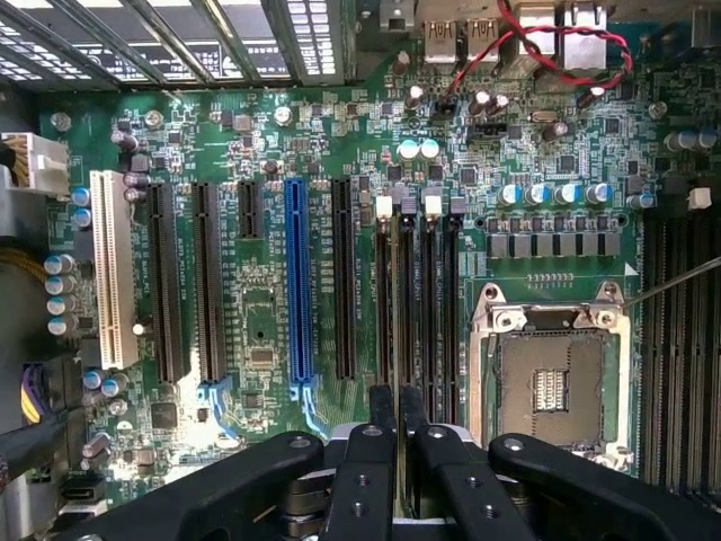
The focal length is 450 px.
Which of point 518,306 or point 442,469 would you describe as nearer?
point 442,469

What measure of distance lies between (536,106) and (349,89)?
86 millimetres

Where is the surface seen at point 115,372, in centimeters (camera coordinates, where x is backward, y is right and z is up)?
(-20.8, -11.5, -4.6)

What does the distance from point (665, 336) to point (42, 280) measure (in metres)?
0.294

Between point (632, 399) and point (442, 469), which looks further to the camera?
point (632, 399)

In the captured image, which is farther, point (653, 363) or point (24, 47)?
point (653, 363)

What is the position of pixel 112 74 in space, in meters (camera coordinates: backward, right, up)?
(-0.186, -0.105, 0.085)

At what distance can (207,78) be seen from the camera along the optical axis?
0.191 m

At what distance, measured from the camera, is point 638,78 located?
0.202 meters

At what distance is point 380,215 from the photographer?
189 mm

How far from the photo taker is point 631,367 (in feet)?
0.691

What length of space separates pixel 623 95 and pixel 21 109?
27.2cm

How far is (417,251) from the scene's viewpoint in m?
0.203

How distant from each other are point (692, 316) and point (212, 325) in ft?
0.724

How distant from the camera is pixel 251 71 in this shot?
189 millimetres

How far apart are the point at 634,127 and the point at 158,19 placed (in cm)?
20.2

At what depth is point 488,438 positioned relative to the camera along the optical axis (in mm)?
210

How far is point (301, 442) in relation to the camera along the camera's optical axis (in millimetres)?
102

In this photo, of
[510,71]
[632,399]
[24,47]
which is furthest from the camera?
[632,399]

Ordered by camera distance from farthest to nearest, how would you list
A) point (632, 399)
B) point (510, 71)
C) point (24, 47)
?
point (632, 399) > point (510, 71) > point (24, 47)

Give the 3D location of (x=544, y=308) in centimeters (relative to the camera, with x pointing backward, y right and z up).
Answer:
(-20.5, 8.6, -1.5)

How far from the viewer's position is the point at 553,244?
20.2 cm

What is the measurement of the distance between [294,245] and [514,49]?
12.2 cm
